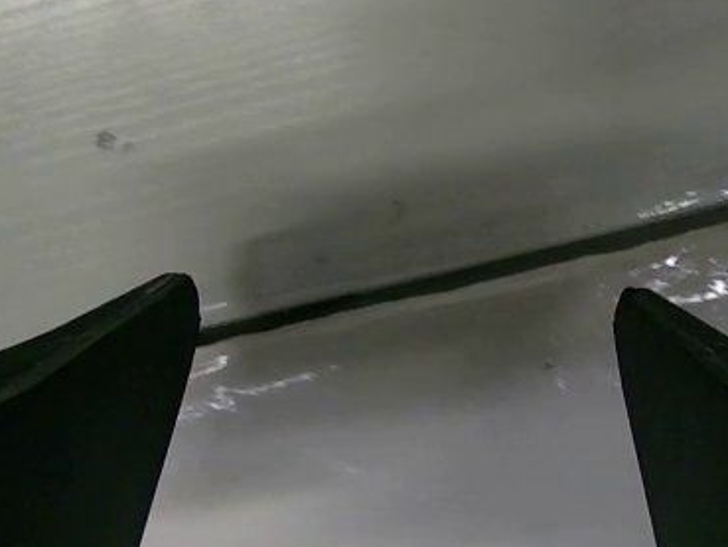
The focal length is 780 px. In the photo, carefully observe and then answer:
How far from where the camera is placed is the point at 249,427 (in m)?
0.181

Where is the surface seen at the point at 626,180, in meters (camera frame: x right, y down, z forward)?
(0.056, -0.020, 0.161)

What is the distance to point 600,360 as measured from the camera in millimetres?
173

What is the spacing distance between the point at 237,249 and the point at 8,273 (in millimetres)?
50

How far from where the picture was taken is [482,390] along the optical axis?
0.176 metres

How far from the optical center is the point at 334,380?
6.96 inches

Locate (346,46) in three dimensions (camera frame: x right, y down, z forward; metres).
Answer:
(-0.003, -0.046, 0.154)

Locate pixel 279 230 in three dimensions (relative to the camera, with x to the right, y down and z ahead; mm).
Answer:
(-18, -9, 168)

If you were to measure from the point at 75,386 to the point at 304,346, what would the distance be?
0.072 metres

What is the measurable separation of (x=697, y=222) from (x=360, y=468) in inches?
3.72

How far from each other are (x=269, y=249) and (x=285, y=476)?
5.4 cm

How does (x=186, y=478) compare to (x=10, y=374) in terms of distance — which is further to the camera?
(x=186, y=478)

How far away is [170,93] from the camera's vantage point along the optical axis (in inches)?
6.26

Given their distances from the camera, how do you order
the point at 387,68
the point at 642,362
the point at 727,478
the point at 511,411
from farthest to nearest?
1. the point at 511,411
2. the point at 387,68
3. the point at 642,362
4. the point at 727,478

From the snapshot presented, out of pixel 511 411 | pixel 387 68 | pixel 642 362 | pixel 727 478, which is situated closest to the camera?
pixel 727 478

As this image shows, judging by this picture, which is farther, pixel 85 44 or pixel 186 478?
pixel 186 478

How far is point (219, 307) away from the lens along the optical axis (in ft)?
0.571

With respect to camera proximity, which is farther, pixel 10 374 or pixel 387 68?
pixel 387 68

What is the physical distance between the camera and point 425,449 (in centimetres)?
18.2

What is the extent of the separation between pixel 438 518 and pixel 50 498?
108 mm

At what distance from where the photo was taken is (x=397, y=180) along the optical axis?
0.535 ft

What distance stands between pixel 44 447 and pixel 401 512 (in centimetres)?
10.6

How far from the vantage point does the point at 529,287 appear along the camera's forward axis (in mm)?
168
